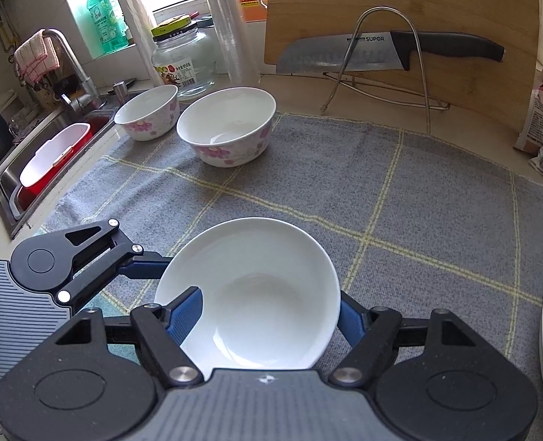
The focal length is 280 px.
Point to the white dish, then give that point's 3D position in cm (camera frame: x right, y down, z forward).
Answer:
(254, 272), at (-1.0, 3.1, 16.2)

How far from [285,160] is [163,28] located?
32.2 centimetres

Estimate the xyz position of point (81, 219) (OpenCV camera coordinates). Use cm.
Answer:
(-24.1, -0.3, 29.2)

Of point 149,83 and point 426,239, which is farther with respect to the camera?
point 149,83

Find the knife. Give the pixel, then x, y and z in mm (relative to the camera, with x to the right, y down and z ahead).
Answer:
(336, 53), at (80, -205, 290)

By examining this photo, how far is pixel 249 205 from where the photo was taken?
26.3 centimetres

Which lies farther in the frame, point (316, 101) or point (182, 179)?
point (316, 101)

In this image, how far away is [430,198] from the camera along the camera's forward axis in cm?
23.1

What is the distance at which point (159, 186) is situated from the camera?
0.300m

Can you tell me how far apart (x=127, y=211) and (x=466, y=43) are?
41.5 cm

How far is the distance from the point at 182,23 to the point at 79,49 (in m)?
0.568

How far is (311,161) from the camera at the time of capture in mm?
283

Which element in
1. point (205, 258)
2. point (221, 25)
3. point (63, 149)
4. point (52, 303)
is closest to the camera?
point (52, 303)

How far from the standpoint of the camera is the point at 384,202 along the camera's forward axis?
23.7 centimetres

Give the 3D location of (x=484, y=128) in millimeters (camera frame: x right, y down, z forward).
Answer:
(293, -128, 283)

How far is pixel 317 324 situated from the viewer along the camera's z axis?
0.416 feet

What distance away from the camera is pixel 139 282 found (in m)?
0.229

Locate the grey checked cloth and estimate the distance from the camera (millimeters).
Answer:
(389, 182), 251 millimeters

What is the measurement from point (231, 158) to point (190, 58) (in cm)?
25.8

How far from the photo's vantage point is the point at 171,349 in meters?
0.064
